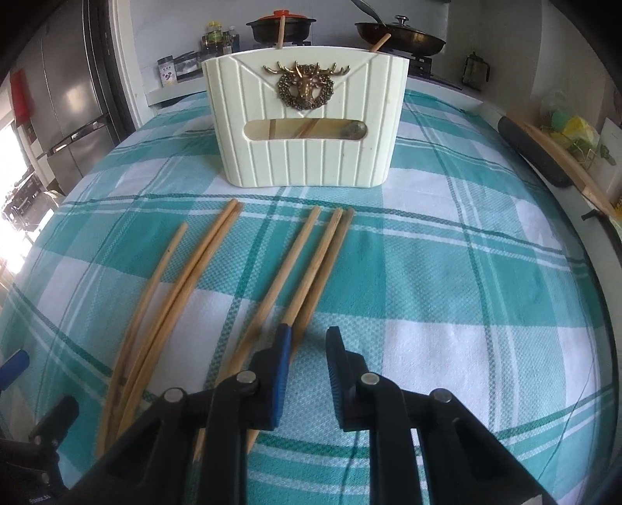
Give me the depth of point (331, 199). (in cm)
Its depth is about 19.7 centimeters.
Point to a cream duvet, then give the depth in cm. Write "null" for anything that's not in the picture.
null
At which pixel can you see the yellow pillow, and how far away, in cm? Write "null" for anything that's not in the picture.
null
